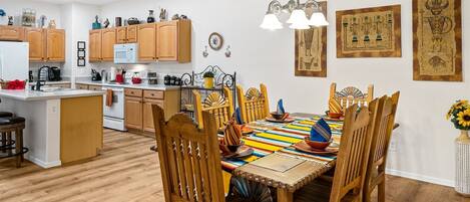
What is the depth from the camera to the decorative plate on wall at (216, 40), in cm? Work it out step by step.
Edges: (215, 31), (215, 50)
Physical size across the view ≈ 30.4 cm
Size in the image = 50 - 31 = 19 px
Focal length ≈ 340 px
Depth = focal length * physical size / size in the image = 340 * 30.4 / 19 = 544.0 cm
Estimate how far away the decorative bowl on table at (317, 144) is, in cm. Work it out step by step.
Edges: (304, 140), (329, 145)
Physical size across the view ≈ 14.7 cm
Size in the image = sqrt((329 - 304)^2 + (145 - 140)^2) = 25 px
Depth = focal length * physical size / size in the image = 340 * 14.7 / 25 = 199.9 cm
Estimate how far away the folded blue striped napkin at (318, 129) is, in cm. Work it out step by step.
Edges: (320, 117), (320, 142)
Physical size across the view ≈ 14.0 cm
Size in the image = 142 - 117 = 25 px
Depth = focal length * physical size / size in the image = 340 * 14.0 / 25 = 190.4 cm
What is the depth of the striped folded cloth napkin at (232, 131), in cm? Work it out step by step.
Edges: (232, 119), (232, 145)
Physical size across the view ≈ 14.4 cm
Size in the image = 145 - 119 = 26 px
Depth = focal length * physical size / size in the image = 340 * 14.4 / 26 = 188.3 cm
